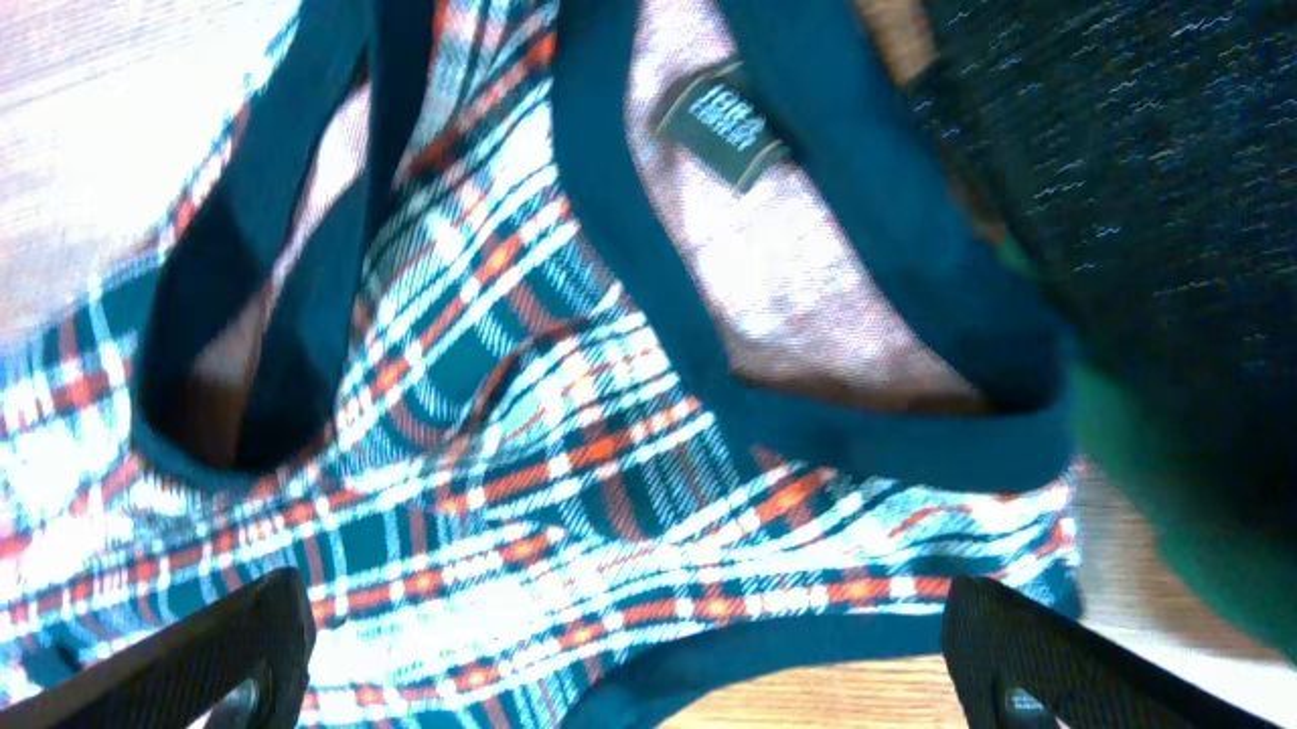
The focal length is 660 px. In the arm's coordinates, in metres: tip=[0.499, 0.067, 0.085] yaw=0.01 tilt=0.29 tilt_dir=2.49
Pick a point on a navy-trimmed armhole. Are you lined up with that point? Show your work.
Navy-trimmed armhole: pixel (975, 310)
Spot straight below the gripper: (716, 414)
Gap right in the image ≈ 0.060 m
Gap up in the image ≈ 0.030 m
Image right, in the arm's axes = (cos(yaw), sin(yaw)) = (cos(0.01), sin(0.01)) = (1.000, 0.010)
Image up, in the arm's axes = (-sin(yaw), cos(yaw)) = (-0.010, 1.000)
Move = gap right * image right + gap up * image up = 0.060 * (1.000, 0.010) + 0.030 * (-0.010, 1.000) = (0.060, 0.031) m
Goal = tip + move = (0.499, 0.067) + (0.060, 0.031) = (0.559, 0.098) m
Length of the move = sqrt(0.060^2 + 0.031^2) = 0.068 m
Lined up (within 0.02 m)? 0.068 >= 0.02, so no
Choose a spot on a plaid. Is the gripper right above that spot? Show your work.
Plaid: pixel (523, 525)
Spot straight below the gripper: (716, 414)
Gap right in the image ≈ -0.058 m
Gap up in the image ≈ -0.040 m
Image right, in the arm's axes = (cos(yaw), sin(yaw)) = (cos(0.01), sin(0.01)) = (1.000, 0.010)
Image up, in the arm's axes = (-sin(yaw), cos(yaw)) = (-0.010, 1.000)
Move = gap right * image right + gap up * image up = -0.058 * (1.000, 0.010) + (-0.040) * (-0.010, 1.000) = (-0.058, -0.041) m
Goal = tip + move = (0.499, 0.067) + (-0.058, -0.041) = (0.441, 0.026) m
Length of the move = sqrt((-0.058)^2 + (-0.041)^2) = 0.071 m
Lined up (within 0.02 m)? 0.071 >= 0.02, so no
